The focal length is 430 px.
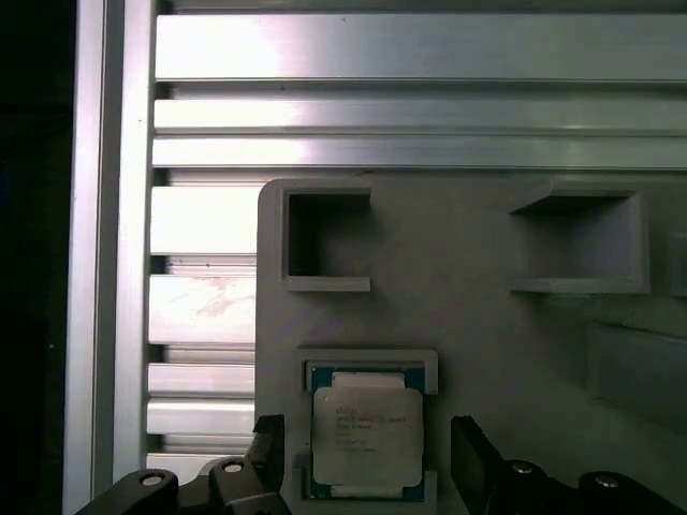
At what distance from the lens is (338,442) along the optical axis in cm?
16.5

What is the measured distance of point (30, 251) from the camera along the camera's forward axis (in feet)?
3.427

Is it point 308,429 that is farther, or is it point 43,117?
point 43,117

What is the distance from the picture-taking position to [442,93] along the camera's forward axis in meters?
0.192

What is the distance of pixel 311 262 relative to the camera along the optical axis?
0.599 feet

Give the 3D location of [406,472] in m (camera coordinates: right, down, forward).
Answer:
(0.025, 0.082, 0.164)

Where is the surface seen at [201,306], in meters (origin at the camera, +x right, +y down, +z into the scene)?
(-0.063, 0.020, 0.191)

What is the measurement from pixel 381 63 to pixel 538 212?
95 millimetres

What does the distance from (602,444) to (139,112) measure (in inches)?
9.89

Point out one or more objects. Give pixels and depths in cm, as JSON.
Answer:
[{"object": "cpu", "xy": [365, 435], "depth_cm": 16.5}, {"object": "grey fixture tray", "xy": [483, 334], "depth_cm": 18.1}]

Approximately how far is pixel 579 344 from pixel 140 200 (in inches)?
8.00

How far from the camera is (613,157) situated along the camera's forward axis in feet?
0.619

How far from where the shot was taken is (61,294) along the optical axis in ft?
3.414

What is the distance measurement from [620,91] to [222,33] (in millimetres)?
183

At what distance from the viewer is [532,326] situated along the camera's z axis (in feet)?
0.592

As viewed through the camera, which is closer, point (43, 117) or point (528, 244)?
point (528, 244)

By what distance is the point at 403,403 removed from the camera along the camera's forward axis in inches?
6.50
